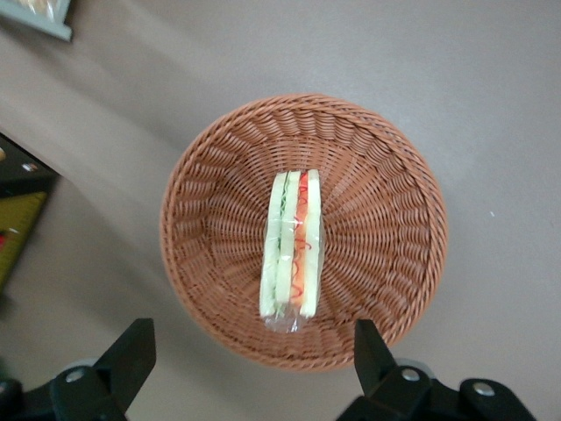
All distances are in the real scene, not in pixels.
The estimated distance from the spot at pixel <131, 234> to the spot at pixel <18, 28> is 268 mm.
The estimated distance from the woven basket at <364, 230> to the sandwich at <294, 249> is 103 mm.
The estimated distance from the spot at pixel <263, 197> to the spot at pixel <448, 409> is 303 mm.
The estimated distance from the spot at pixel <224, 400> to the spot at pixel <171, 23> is 474 mm.
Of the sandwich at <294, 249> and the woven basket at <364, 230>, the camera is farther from the woven basket.
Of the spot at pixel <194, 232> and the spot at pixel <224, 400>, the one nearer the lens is the spot at pixel <194, 232>.
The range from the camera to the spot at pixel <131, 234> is 429 mm.
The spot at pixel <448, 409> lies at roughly 96 mm from the camera.
